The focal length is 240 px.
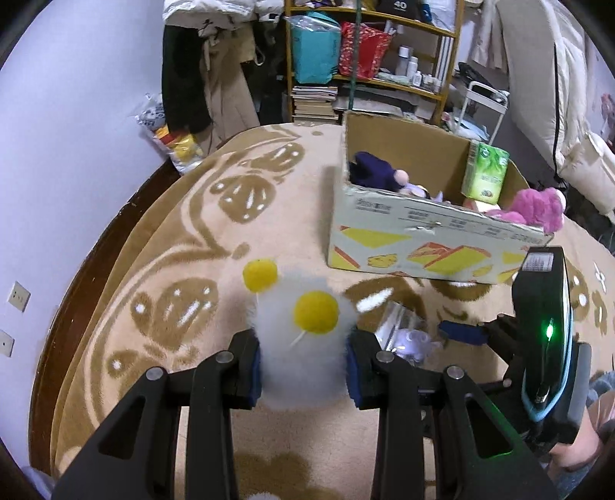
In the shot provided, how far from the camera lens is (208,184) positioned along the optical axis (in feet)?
1.18

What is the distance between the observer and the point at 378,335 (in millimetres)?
209

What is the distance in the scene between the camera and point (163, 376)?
0.206ft

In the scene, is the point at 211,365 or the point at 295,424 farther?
the point at 295,424

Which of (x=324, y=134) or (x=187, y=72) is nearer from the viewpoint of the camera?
(x=324, y=134)

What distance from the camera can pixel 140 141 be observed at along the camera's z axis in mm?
797

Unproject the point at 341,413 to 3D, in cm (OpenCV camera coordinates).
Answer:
(3.2, 14.0, 16.8)

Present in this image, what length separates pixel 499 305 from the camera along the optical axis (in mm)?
220

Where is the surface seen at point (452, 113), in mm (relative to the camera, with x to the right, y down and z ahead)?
(635, -587, 741)

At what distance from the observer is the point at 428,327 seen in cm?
21.3

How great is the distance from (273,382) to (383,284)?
0.607 ft

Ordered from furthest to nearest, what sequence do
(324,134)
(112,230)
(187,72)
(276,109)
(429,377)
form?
(276,109), (112,230), (187,72), (324,134), (429,377)

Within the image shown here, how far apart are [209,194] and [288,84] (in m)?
0.81

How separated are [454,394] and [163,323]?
262mm

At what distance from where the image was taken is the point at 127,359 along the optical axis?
0.19 meters

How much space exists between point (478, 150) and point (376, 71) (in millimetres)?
840

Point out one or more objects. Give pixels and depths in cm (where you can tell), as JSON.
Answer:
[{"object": "green pack", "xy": [486, 177], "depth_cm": 21.8}, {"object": "cardboard box", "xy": [434, 246], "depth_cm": 19.0}, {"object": "dark purple toy", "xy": [373, 173], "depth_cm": 18.1}, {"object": "patterned rug", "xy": [185, 246], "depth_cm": 27.5}, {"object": "pink plush", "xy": [538, 212]}]

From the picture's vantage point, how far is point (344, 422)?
0.16m
